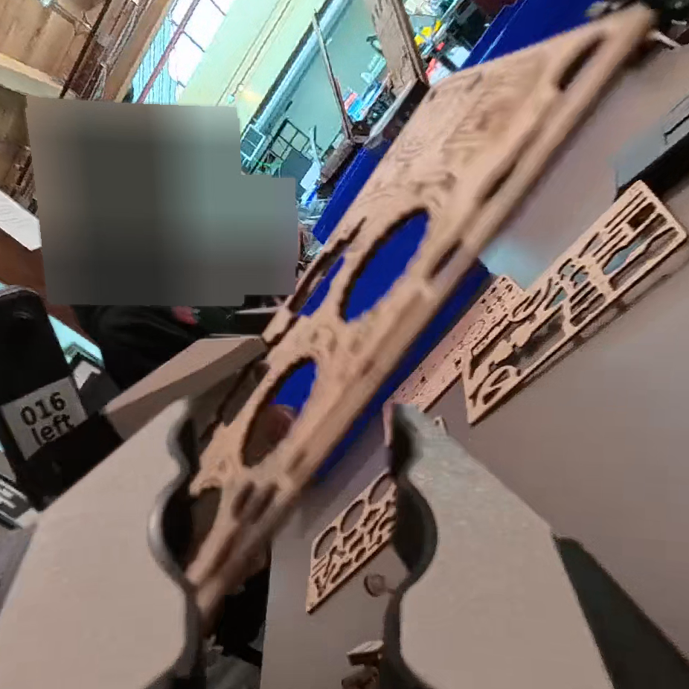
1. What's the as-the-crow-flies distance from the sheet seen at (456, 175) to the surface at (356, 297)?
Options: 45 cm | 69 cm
45 cm
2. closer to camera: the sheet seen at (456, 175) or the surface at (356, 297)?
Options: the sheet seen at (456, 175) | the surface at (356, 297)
the sheet seen at (456, 175)
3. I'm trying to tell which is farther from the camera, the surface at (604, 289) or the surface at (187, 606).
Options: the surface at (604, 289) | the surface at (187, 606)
the surface at (604, 289)
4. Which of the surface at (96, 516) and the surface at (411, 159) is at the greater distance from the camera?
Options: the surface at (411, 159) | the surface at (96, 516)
the surface at (411, 159)
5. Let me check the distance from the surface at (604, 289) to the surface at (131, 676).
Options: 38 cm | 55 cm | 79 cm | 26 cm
38 cm
